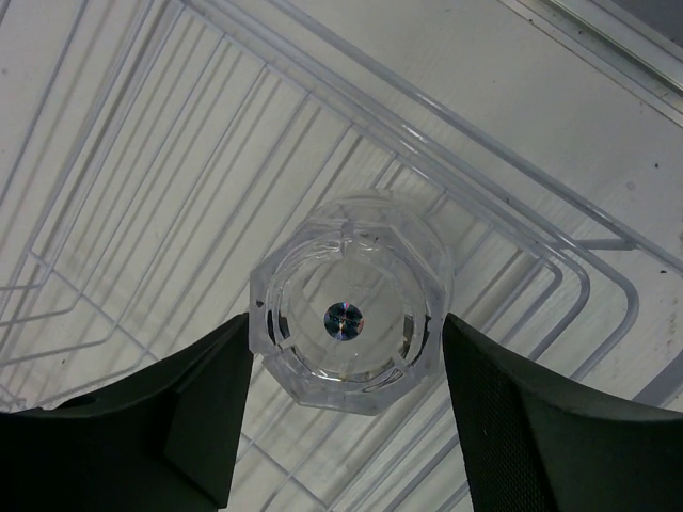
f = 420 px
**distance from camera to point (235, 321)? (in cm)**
~13.4 centimeters

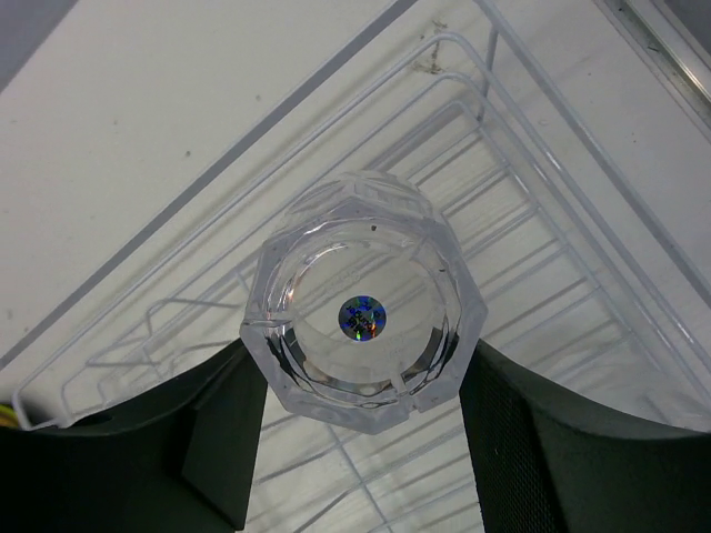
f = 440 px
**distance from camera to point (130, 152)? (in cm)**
~37.3 centimeters

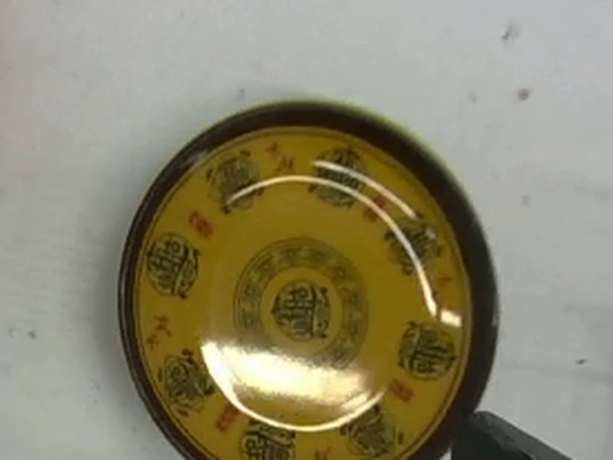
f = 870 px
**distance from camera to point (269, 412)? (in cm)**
~32.0 centimeters

